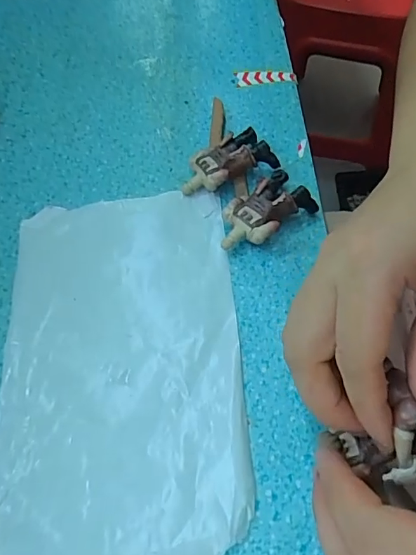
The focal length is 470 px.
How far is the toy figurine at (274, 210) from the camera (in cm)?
28.2
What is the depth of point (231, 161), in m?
0.285
